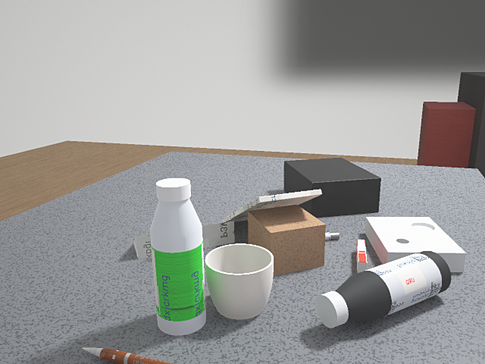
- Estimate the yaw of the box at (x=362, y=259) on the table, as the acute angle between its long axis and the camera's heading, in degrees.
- 14°.
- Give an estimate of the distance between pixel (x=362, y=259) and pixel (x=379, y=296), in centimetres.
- 11.0 cm.
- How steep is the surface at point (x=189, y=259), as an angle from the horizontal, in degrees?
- 90°.
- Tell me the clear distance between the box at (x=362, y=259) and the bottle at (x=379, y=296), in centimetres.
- 3.7 cm.
